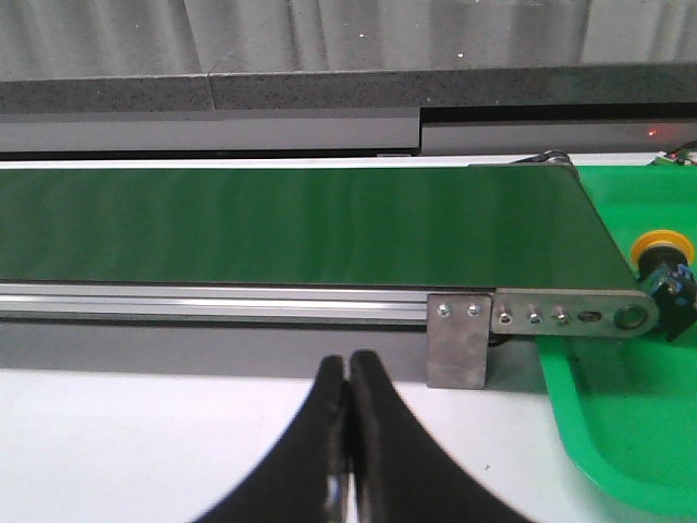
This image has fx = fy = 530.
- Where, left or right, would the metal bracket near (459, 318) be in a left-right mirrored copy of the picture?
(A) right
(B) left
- B
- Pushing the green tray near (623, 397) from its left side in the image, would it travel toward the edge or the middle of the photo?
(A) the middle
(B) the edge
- B
